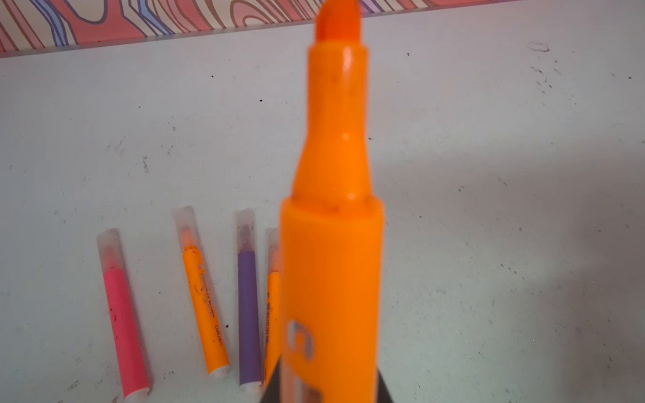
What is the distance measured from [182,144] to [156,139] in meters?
0.032

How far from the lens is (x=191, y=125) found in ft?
1.199

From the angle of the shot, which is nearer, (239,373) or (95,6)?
(239,373)

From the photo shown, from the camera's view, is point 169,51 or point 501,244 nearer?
point 501,244

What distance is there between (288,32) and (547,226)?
15.41 inches

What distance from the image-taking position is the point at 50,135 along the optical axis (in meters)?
0.356

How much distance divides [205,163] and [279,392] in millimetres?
299

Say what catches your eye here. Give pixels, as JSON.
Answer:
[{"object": "uncapped orange pen", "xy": [334, 242]}]

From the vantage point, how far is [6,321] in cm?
26.6

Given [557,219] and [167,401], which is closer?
[167,401]

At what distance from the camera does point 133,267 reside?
0.286m

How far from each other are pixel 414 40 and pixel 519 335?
0.366 meters

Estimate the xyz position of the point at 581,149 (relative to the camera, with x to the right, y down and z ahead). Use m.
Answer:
(0.291, -0.055, 0.357)

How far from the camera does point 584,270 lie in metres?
0.292

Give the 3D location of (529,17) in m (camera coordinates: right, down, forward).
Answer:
(0.324, -0.269, 0.482)

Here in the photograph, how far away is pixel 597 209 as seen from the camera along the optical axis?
1.053 feet

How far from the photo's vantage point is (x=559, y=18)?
48.1 centimetres

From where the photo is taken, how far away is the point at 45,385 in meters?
0.246
